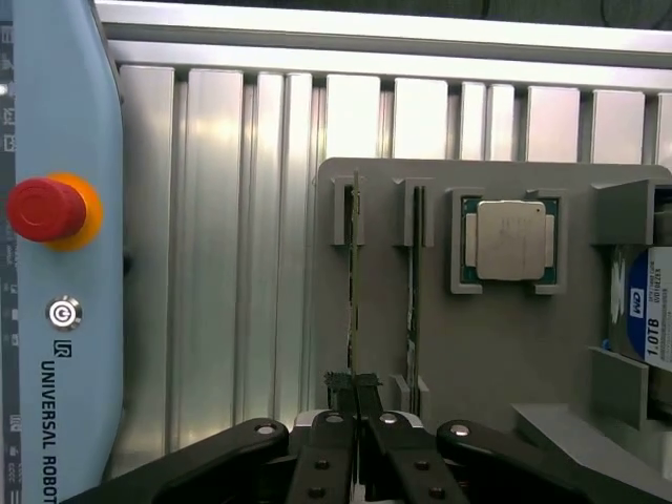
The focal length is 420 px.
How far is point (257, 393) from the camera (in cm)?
24.4
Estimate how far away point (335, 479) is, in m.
0.079
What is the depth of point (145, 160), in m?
0.237
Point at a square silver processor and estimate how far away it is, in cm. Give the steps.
Pixel: (509, 226)
Edges: (511, 201), (511, 280)
Size in pixels = 280 - 201 = 79 px
Actual size: about 4.3 cm
Depth = focal length * actual size / size in pixels = 420 * 4.3 / 79 = 22.9 cm
